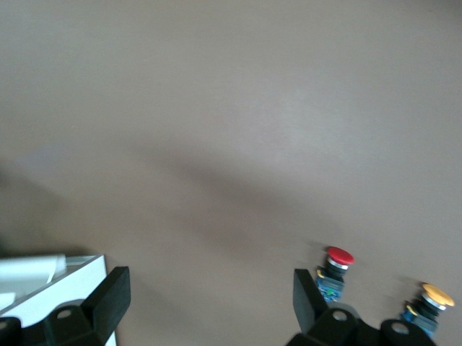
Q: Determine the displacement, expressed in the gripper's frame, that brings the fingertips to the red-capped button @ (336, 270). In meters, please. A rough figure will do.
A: 0.16 meters to the right, 0.11 meters down, 0.23 meters forward
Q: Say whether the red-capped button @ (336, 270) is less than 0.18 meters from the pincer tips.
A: no
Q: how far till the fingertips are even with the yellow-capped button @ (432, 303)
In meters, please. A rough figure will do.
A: ~0.21 meters
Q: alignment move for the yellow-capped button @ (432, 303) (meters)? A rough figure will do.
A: 0.30 meters to the right, 0.15 meters down
